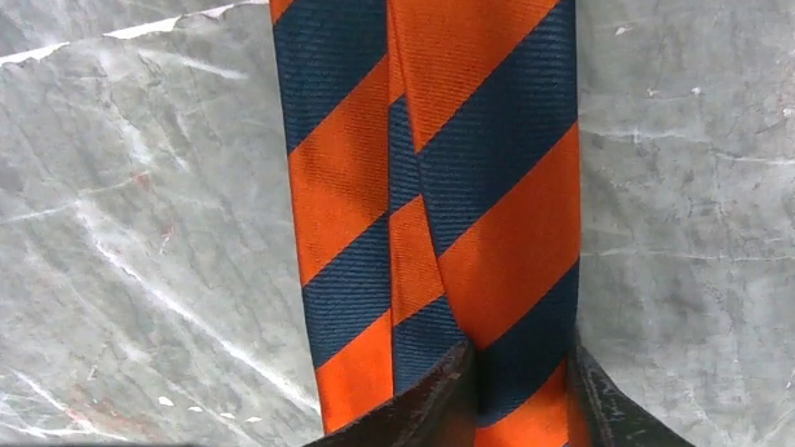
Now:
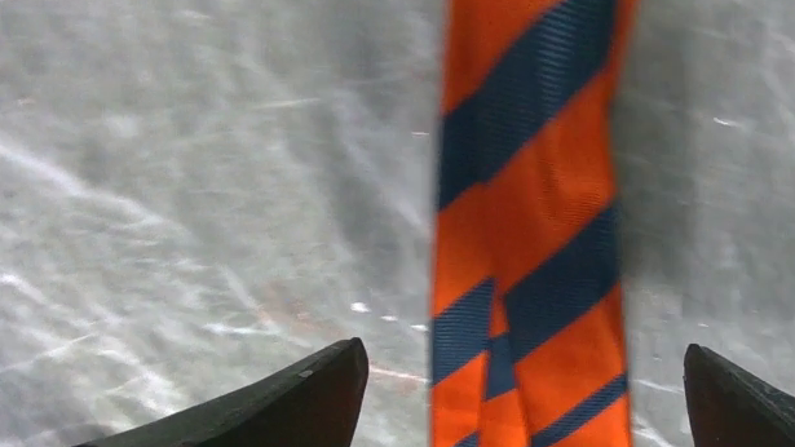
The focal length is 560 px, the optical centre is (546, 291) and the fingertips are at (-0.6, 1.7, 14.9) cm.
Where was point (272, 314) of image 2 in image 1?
[84, 414]
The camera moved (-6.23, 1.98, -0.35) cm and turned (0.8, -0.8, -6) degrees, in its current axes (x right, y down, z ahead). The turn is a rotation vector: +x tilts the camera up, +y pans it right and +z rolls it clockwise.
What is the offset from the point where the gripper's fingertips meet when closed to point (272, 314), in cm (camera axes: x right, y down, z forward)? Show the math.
Same point in image 1: (84, 414)
Lens distortion: small
With the camera's turn undone = (84, 414) rotated by (-0.8, 0.8, 6) degrees = (85, 373)
Disparity in x = 85 − 272 = -187 px
Pixels from centre = 85 − 546 = -461 px
Depth = (focal length × move right − pixels from centre × move ahead) ÷ disparity = (560 × (-6.23) − (-461) × (-0.35)) ÷ (-187) = (-3488.8 − 161.35) ÷ (-187) = -3650.15 ÷ (-187) = 19.5 cm
Right of the camera = (x − centre x) × depth ÷ focal length = (272 − 546) × 19.5 ÷ 560 = -9.5 cm
Down from the camera = (y − centre y) × depth ÷ focal length = (314 − 291) × 19.5 ÷ 560 = 0.8 cm
From the fingertips = (right, down, depth) − fingertips = (-9.5, 0.8, 19.5) − (-0.6, 1.7, 14.9) = (-8.9, -0.9, 4.6) cm
Would the fingertips close on that exact spot? no
